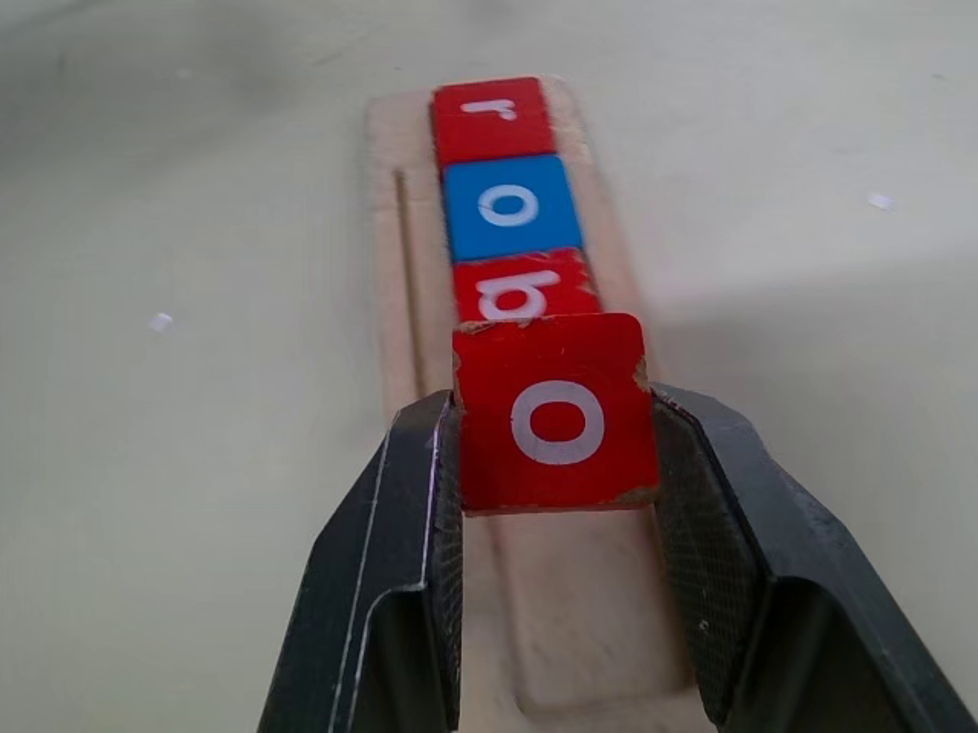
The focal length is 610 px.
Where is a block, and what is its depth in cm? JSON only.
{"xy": [511, 206], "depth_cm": 14.6}
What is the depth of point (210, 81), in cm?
18.6
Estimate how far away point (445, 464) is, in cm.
7.8
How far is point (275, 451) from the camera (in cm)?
13.0
